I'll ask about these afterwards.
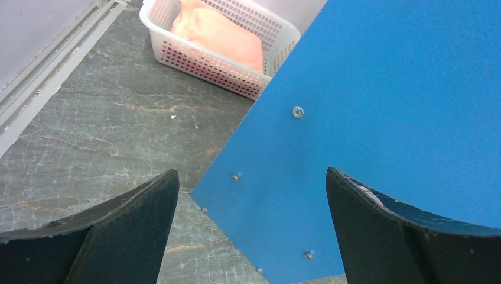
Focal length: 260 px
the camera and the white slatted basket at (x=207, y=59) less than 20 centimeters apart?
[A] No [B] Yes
A
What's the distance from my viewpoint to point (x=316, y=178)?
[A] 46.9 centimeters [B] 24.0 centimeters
B
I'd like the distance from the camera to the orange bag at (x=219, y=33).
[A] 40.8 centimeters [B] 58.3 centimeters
B
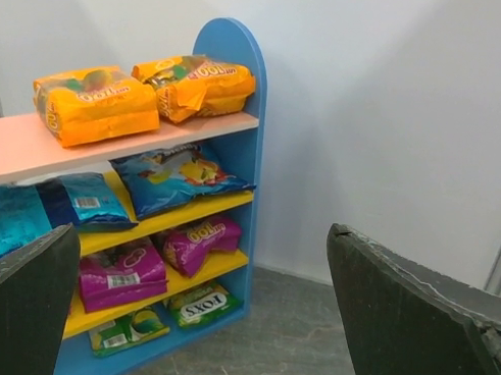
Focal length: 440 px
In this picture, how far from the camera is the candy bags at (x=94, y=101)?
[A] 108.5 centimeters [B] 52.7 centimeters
B
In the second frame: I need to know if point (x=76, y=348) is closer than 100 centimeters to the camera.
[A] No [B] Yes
B
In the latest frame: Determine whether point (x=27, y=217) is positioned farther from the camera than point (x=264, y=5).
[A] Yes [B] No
B
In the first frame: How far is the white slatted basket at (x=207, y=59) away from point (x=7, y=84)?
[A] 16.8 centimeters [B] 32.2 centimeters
B
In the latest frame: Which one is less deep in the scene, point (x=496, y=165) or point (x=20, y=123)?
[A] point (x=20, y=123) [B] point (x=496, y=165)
A
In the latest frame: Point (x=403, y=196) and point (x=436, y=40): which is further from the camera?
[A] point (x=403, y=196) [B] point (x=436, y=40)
A
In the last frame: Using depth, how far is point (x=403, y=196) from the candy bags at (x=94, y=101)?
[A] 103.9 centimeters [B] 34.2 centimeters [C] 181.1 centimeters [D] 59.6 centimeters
D
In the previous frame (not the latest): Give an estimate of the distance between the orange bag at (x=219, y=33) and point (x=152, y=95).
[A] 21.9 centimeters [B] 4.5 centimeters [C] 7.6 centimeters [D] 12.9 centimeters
A
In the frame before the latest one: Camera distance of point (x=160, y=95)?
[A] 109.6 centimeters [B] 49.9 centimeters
B
